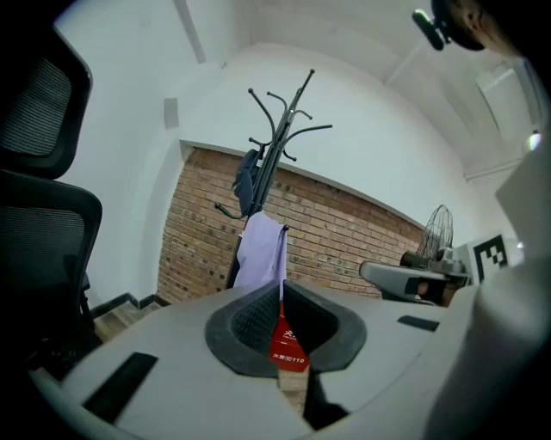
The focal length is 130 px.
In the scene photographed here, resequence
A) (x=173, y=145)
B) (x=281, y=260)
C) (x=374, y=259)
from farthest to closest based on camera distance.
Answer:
(x=374, y=259) > (x=173, y=145) > (x=281, y=260)

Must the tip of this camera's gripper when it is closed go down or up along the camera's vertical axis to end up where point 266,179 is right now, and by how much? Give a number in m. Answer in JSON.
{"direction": "up", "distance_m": 0.200}

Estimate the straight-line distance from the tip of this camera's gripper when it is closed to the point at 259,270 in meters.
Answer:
0.300

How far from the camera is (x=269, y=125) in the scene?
2.531 feet

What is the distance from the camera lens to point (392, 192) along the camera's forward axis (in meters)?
0.796

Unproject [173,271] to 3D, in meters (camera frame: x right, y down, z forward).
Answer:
(-0.842, 0.429, 0.848)

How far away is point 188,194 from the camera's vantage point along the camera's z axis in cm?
88.3

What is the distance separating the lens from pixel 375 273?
0.148 metres

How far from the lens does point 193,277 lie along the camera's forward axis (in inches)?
33.62

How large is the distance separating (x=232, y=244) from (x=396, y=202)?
1.279 m

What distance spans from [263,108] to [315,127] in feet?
0.732

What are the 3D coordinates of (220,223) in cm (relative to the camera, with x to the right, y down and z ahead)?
(-40.3, 3.9, 88.2)

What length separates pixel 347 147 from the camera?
2.595 ft

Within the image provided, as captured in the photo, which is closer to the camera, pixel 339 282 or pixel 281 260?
pixel 281 260

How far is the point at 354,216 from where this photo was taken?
0.921m

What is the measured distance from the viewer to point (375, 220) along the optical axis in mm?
927

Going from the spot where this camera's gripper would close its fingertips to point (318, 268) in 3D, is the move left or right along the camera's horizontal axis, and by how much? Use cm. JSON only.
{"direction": "right", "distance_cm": 29.5}

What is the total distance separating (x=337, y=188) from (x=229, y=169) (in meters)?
0.828

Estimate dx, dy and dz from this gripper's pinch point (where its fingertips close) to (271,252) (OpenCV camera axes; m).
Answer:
(-0.026, 0.055, 0.295)

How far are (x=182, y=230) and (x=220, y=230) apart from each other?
1.080 ft

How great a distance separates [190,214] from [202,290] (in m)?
0.593

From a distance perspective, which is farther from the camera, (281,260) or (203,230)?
(203,230)

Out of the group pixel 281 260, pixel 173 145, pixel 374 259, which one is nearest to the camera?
pixel 281 260

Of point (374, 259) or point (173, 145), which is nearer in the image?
point (173, 145)

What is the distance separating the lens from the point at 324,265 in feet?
2.934

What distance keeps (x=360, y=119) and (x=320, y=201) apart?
80.5cm

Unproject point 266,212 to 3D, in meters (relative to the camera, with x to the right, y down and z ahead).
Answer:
(-0.076, -0.040, 0.899)
